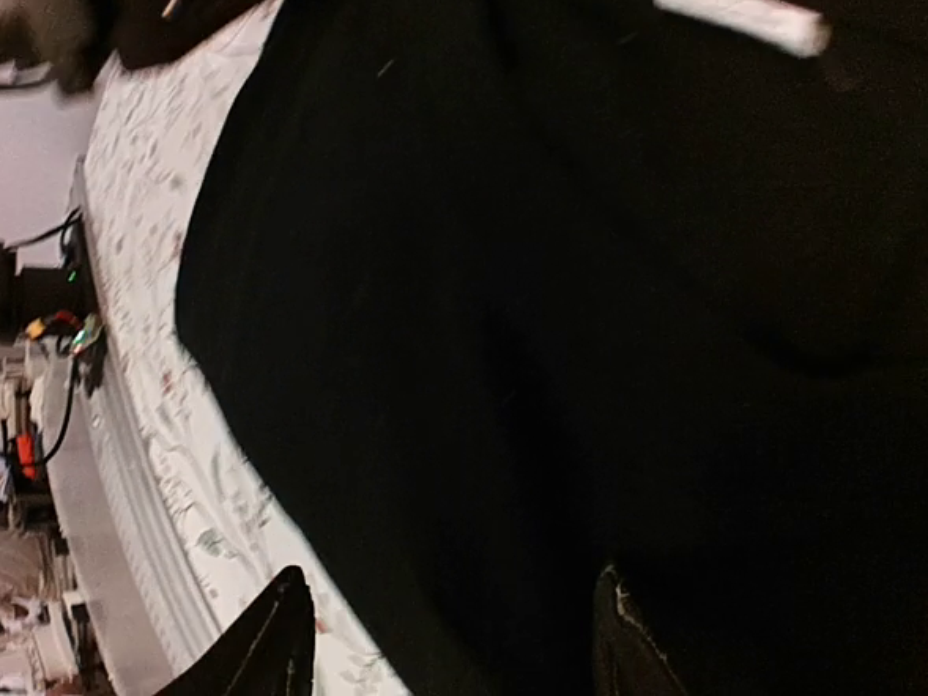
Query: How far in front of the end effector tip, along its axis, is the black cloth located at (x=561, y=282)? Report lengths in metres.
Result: roughly 0.036 metres
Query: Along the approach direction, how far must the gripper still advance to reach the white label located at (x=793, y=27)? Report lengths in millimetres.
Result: roughly 27 millimetres
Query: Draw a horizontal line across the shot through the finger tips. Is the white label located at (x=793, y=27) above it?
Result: yes
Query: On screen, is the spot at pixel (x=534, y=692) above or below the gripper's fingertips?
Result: below
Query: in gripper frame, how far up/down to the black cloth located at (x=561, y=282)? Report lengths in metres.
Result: up 0.048 metres
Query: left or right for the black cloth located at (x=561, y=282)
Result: right
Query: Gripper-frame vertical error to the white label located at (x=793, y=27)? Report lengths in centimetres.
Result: up 10.3 centimetres
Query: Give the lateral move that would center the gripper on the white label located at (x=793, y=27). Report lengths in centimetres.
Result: right 6.3 centimetres
